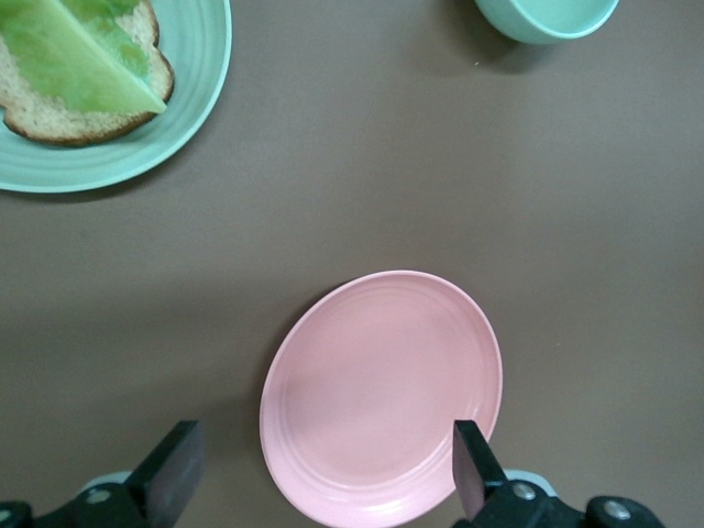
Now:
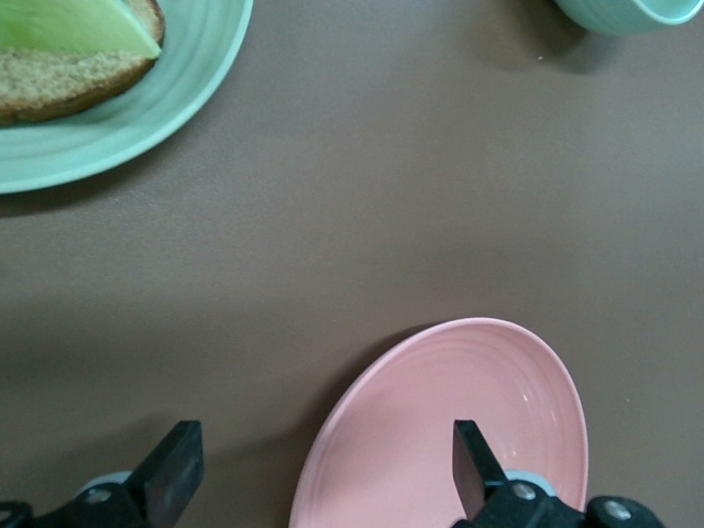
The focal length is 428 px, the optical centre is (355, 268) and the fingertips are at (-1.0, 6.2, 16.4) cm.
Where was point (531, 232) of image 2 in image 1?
[467, 205]
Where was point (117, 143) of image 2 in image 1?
[146, 155]
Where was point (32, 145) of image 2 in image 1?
[98, 158]
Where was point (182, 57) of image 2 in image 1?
[187, 93]
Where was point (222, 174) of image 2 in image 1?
[217, 169]
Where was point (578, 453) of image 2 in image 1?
[494, 379]
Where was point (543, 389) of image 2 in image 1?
[468, 330]
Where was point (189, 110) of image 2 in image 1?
[191, 131]
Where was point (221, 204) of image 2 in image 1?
[217, 190]
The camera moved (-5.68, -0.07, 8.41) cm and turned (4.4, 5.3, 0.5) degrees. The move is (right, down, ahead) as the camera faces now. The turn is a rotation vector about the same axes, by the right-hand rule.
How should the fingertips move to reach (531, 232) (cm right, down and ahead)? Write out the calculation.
In image 1: (467, 205)
Lens distortion: small
Without the rotation = (467, 205) rotated by (-4.4, -5.3, -0.5) degrees = (424, 238)
Shift in x = 424 - 531 = -107 px
Pixels from centre = 424 - 355 = 69 px
Depth = (focal length * move right - pixels from centre * move ahead) / shift = (428 * (-5.68) - 69 * 8.41) / (-107) = (-2431.04 - 580.29) / (-107) = -3011.33 / (-107) = 28.1 cm
Right of the camera = (x - centre x) * depth / focal length = (531 - 355) * 28.1 / 428 = 11.6 cm
Down from the camera = (y - centre y) * depth / focal length = (232 - 268) * 28.1 / 428 = -2.4 cm
Offset = (right, down, depth) - fingertips = (11.6, -2.4, 28.1) - (-1.0, 6.2, 16.4) = (12.6, -8.6, 11.7) cm
Would closing now pinch that exact spot? no
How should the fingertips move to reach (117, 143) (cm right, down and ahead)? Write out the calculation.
In image 1: (146, 155)
Lens distortion: small
Without the rotation = (146, 155) rotated by (-4.4, -5.3, -0.5) degrees = (98, 187)
Shift in y = 187 - 143 = 44 px
Pixels from centre = 187 - 268 = -81 px
Depth = (focal length * move down - pixels from centre * move ahead) / shift = (428 * (-0.07) - (-81) * 8.41) / 44 = (-29.96 - (-681.21)) / 44 = 651.25 / 44 = 14.8 cm
Right of the camera = (x - centre x) * depth / focal length = (117 - 355) * 14.8 / 428 = -8.2 cm
Down from the camera = (y - centre y) * depth / focal length = (143 - 268) * 14.8 / 428 = -4.3 cm
Offset = (right, down, depth) - fingertips = (-8.2, -4.3, 14.8) - (-1.0, 6.2, 16.4) = (-7.2, -10.5, -1.6) cm
Would closing now pinch that exact spot? no
